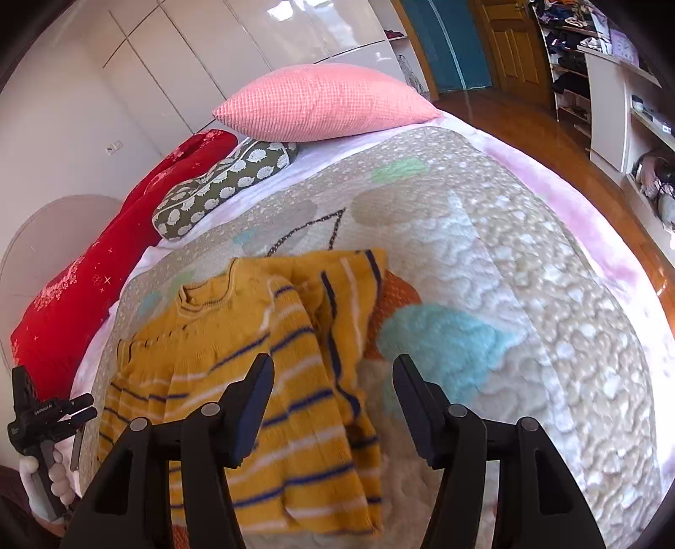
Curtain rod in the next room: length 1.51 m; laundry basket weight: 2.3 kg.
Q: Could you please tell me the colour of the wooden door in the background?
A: The wooden door is brown.
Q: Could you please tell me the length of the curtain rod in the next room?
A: The curtain rod in the next room is 1.51 m long.
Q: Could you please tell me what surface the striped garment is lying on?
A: A quilted bed cover
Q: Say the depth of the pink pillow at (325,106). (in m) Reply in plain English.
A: In this image, the depth of the pink pillow at (325,106) is roughly 0.368 meters.
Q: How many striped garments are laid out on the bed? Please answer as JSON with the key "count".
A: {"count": 1}
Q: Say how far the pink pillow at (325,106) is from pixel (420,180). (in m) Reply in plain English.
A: Going straight from the pink pillow at (325,106) to pixel (420,180) covers 0.235 meters.
